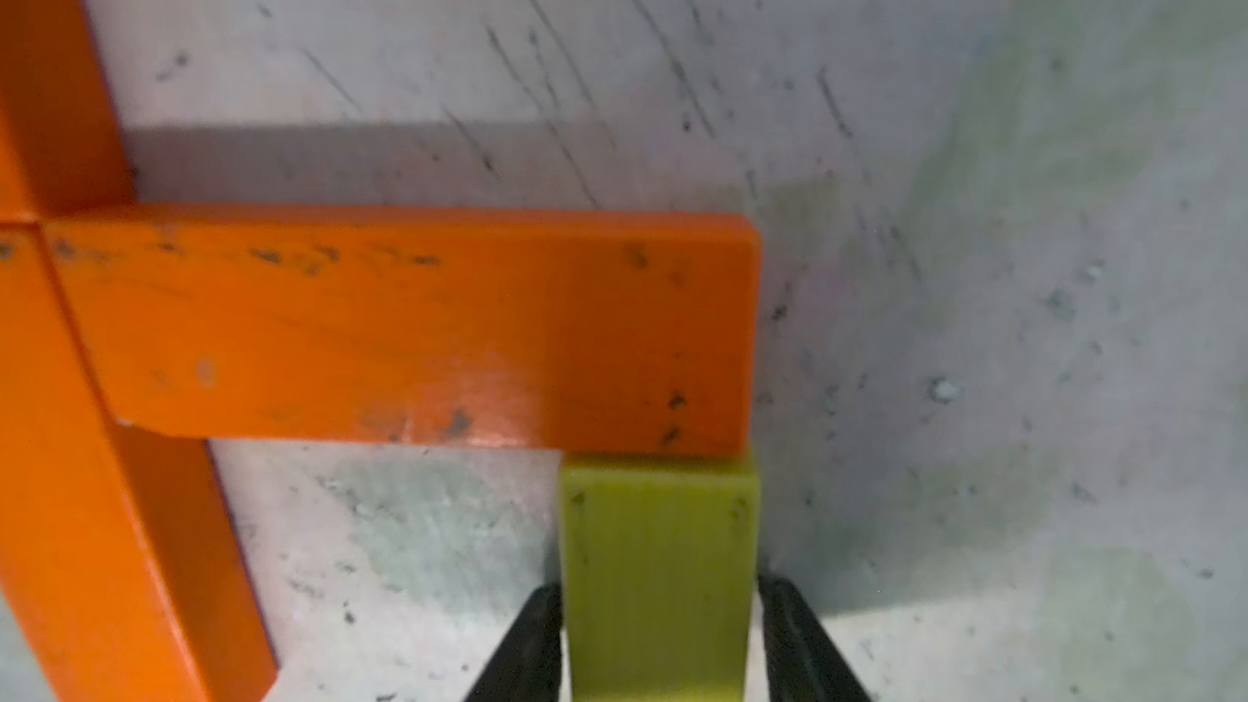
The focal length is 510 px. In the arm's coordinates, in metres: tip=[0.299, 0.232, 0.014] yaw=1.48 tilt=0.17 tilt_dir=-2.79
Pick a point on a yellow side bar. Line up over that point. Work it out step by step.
Yellow side bar: at (658, 536)
Going straight down, the gripper lands at: (653, 606)
Error right in the image ≈ 0.002 m
Error up in the image ≈ 0.027 m
Image right, in the arm's axes = (cos(yaw), sin(yaw)) = (cos(1.48), sin(1.48)) = (0.091, 0.996)
Image up, in the arm's axes = (-sin(yaw), cos(yaw)) = (-0.996, 0.091)
Move = error right · image right + error up · image up = 0.002 · (0.091, 0.996) + 0.027 · (-0.996, 0.091) = (-0.027, 0.004) m
Goal = tip + move = (0.299, 0.232) + (-0.027, 0.004) = (0.272, 0.236) m
Distance to move = √((-0.027)² + 0.004²) = 0.027 m
Already lined up (within 0.02 m)? 0.027 ≥ 0.02, so no
